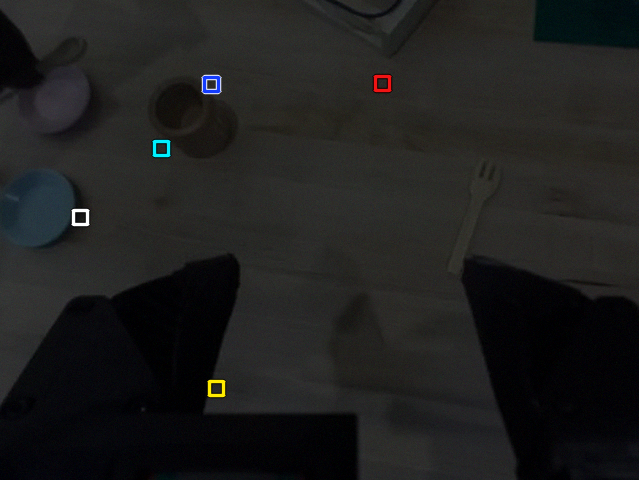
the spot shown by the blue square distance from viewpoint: 51.0 cm
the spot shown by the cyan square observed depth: 50.4 cm
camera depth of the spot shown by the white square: 50.2 cm
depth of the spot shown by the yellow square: 45.5 cm
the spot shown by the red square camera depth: 48.6 cm
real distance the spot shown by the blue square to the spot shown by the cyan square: 8.2 cm
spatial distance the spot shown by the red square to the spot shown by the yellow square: 33.1 cm
